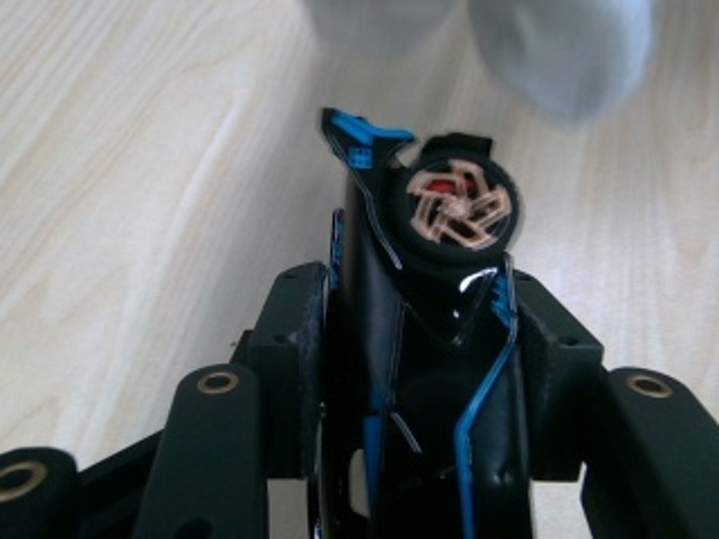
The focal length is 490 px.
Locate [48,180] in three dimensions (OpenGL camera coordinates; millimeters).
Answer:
(-105, 30, -164)

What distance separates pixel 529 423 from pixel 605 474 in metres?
0.01

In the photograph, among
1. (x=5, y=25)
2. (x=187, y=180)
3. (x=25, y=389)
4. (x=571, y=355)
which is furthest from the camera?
(x=5, y=25)

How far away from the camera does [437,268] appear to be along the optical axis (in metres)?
0.08

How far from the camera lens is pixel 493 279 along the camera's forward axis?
0.262 ft

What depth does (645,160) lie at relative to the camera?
0.16m

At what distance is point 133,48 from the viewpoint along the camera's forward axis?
18.6cm

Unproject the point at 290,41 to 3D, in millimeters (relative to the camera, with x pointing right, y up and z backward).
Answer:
(-26, 88, -187)

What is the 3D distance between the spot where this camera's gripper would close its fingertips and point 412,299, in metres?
0.04

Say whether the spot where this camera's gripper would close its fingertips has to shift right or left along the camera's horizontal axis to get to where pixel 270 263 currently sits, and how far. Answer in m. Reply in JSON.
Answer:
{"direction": "left", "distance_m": 0.037}

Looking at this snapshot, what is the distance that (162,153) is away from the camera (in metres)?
0.17

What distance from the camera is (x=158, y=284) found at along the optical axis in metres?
0.15

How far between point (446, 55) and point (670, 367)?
0.428 ft

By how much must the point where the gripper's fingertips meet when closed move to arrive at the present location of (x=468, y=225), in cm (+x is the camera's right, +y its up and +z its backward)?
(0.9, 1.5, 3.1)

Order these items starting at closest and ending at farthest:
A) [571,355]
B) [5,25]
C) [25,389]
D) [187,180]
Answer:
[571,355], [25,389], [187,180], [5,25]

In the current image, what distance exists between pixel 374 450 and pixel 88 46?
0.635ft

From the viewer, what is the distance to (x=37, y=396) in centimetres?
13.7

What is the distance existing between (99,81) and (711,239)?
0.22 metres

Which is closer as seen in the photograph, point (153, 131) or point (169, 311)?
point (169, 311)

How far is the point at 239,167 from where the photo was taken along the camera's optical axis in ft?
0.54

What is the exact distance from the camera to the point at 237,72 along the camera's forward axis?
181 mm

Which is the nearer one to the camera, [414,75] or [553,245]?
[553,245]

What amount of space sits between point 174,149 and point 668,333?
0.17 metres

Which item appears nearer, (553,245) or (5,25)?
(553,245)

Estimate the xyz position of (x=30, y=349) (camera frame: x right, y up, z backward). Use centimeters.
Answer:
(-9.7, -2.3, -14.2)

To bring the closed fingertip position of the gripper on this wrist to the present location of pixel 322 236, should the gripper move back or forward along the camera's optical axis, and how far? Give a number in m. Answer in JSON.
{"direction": "forward", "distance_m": 0.041}

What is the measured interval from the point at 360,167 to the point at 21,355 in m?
0.12
